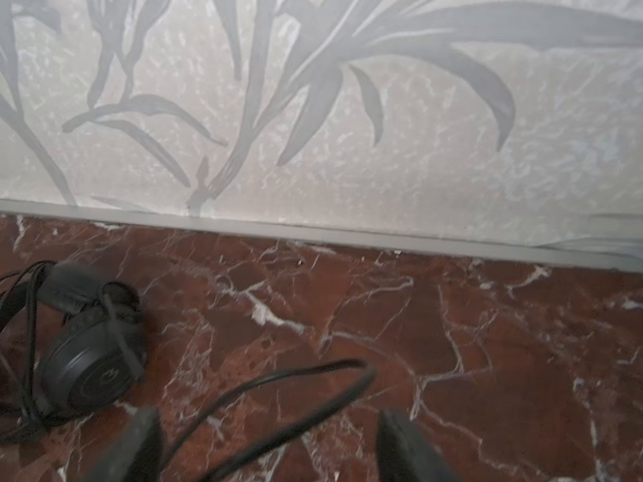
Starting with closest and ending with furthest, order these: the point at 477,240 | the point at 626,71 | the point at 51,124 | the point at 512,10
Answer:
1. the point at 512,10
2. the point at 626,71
3. the point at 51,124
4. the point at 477,240

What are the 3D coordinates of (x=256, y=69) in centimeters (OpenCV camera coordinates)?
(-6.6, -16.0, 35.1)

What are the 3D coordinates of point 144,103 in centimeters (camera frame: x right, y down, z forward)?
(-20.3, -14.7, 38.4)

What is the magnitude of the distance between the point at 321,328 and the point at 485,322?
182 millimetres

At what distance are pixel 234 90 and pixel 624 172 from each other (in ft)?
1.357

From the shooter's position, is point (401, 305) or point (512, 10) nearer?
point (512, 10)

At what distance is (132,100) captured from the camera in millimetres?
381

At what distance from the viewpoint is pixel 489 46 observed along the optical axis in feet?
1.089

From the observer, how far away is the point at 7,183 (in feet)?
1.642

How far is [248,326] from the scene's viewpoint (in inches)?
16.81

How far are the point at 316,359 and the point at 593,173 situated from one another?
348 millimetres

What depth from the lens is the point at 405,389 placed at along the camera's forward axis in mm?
405

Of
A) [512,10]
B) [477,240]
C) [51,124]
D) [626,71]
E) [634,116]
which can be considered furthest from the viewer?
[477,240]

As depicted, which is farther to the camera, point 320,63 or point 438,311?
point 438,311

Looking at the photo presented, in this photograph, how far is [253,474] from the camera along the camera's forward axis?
35.3 centimetres

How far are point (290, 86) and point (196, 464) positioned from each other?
1.180 ft

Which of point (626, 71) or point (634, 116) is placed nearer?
point (626, 71)

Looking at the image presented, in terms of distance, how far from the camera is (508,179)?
1.476 feet

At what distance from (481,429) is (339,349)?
14.7 centimetres

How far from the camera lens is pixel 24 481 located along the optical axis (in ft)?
1.081

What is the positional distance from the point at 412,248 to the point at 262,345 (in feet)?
0.725

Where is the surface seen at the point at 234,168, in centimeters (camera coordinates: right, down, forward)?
(-11.5, -8.7, 45.6)

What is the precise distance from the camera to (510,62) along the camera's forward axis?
34.2cm
